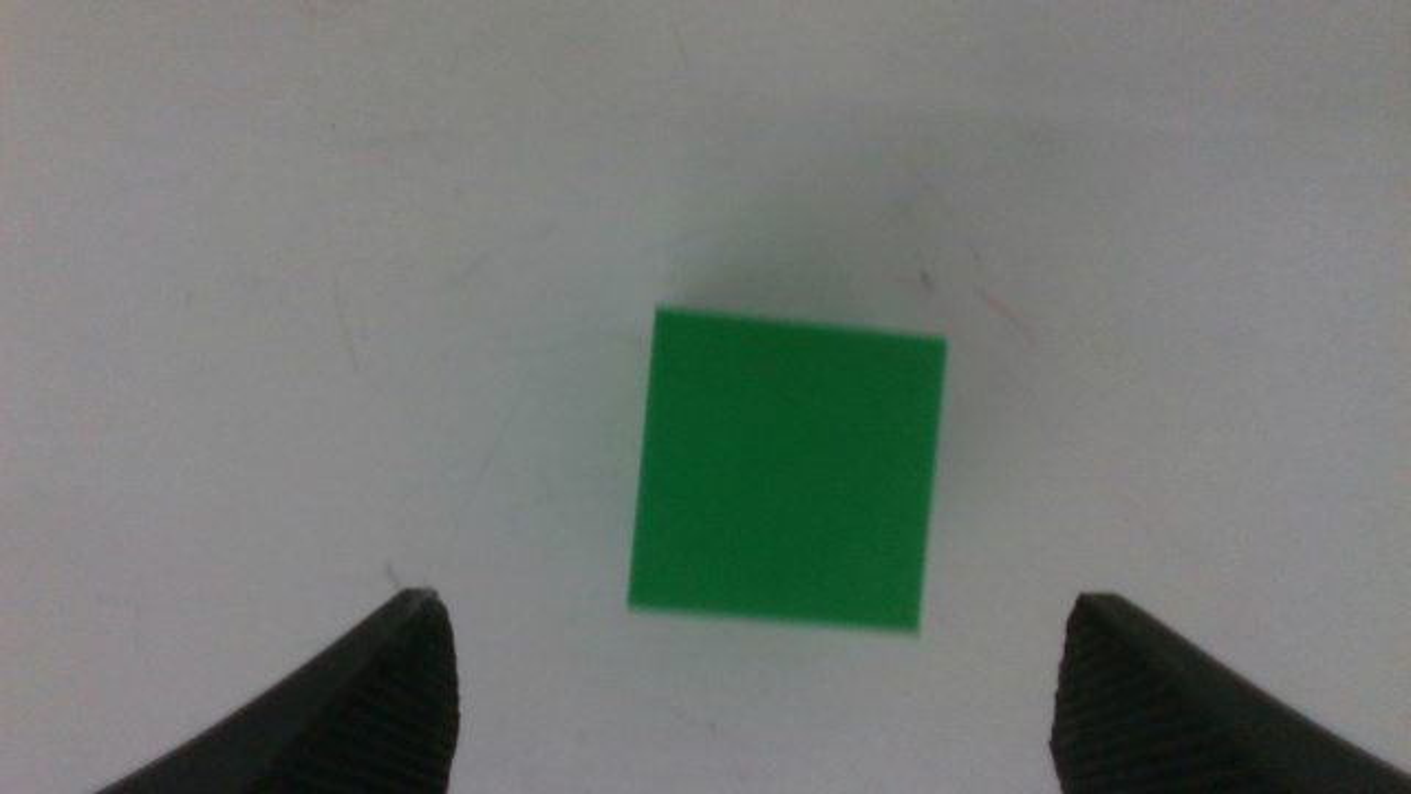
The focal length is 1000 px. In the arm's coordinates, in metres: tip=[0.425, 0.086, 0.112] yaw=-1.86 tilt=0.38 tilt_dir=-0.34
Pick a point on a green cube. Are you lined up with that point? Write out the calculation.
Green cube: at (788, 468)
Spot straight below the gripper: (739, 589)
Gap right in the picture ≈ 0.008 m
Gap up in the picture ≈ 0.020 m
Picture right, in the arm's axes = (cos(yaw), sin(yaw)) = (cos(-1.86), sin(-1.86)) = (-0.285, -0.958)
Picture up, in the arm's axes = (-sin(yaw), cos(yaw)) = (0.958, -0.285)
Move = gap right × picture right + gap up × picture up = 0.008 × (-0.285, -0.958) + 0.020 × (0.958, -0.285) = (0.017, -0.013) m
Goal = tip + move = (0.425, 0.086) + (0.017, -0.013) = (0.442, 0.073) m
Distance to move = √(0.017² + (-0.013)²) = 0.021 m
Lined up (within 0.02 m)? 0.021 ≥ 0.02, so no
